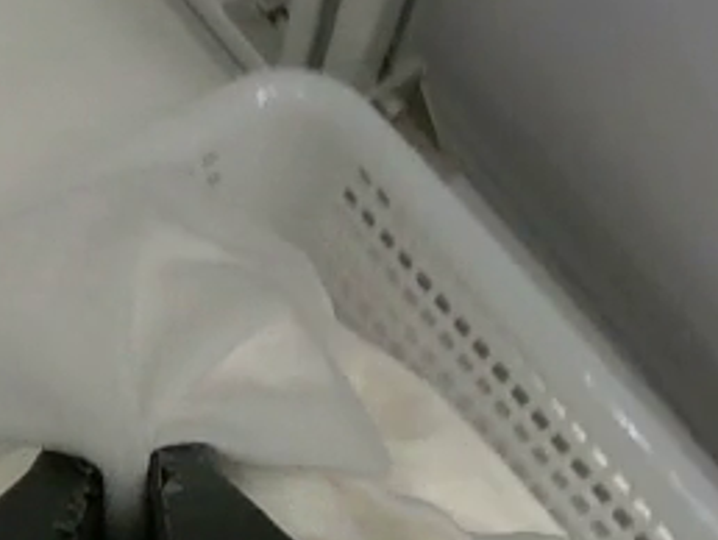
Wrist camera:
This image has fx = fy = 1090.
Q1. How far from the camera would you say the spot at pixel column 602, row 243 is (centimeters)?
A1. about 49.4 centimeters

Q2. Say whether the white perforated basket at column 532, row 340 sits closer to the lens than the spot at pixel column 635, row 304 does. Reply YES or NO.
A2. YES

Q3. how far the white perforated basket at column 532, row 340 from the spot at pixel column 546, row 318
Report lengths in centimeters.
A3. about 0.9 centimeters

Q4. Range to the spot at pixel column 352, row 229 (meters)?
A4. about 0.430 meters

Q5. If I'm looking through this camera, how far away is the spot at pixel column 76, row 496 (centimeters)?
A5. about 10.0 centimeters

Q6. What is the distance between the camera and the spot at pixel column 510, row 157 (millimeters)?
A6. about 511 millimeters

